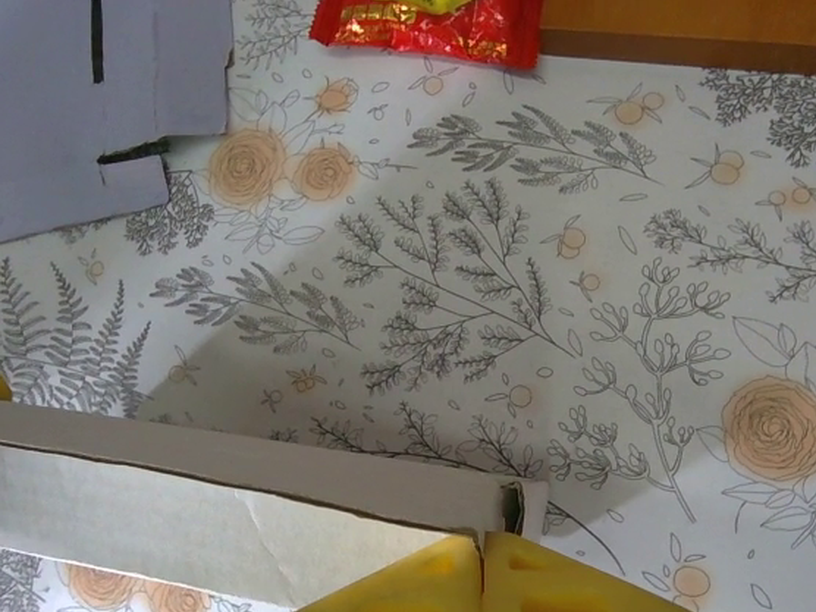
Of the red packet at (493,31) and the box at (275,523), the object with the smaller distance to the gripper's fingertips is the box.
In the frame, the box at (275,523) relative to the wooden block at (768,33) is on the left.
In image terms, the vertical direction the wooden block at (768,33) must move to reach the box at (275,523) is down.
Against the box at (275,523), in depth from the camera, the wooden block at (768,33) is farther.
